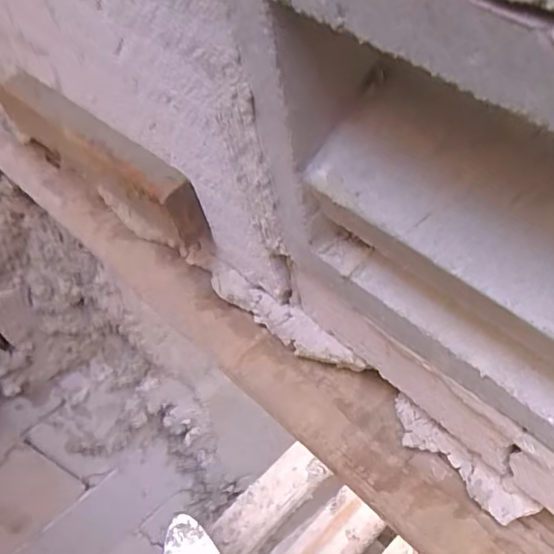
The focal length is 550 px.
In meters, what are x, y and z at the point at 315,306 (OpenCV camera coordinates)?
(0.024, 0.019, 0.319)

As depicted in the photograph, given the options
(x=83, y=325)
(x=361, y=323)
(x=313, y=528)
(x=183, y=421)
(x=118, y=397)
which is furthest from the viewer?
(x=183, y=421)

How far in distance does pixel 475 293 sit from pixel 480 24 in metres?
0.09

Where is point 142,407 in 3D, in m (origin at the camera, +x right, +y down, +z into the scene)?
(-0.203, 0.214, 0.900)

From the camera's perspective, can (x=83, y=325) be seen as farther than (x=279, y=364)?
Yes

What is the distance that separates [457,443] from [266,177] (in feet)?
0.54

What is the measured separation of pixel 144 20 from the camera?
0.26m

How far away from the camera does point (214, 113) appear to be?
262mm

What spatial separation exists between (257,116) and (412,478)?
0.20 meters

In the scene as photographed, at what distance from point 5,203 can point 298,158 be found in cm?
48.1

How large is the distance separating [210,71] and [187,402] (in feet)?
2.52

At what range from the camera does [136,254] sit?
44.5 cm

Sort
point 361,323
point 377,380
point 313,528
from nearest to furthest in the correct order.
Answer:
point 361,323, point 377,380, point 313,528

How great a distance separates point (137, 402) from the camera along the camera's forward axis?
89.0 cm

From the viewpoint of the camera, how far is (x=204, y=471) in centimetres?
111.0

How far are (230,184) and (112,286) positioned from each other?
0.49 metres

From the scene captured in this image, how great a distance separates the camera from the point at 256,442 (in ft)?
3.65

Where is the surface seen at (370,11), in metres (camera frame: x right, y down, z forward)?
(0.027, -0.067, 0.156)

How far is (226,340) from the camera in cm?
37.6

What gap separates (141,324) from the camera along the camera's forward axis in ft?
2.59

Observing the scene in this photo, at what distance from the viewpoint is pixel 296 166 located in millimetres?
237

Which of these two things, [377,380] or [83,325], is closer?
[377,380]

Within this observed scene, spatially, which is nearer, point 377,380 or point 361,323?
point 361,323
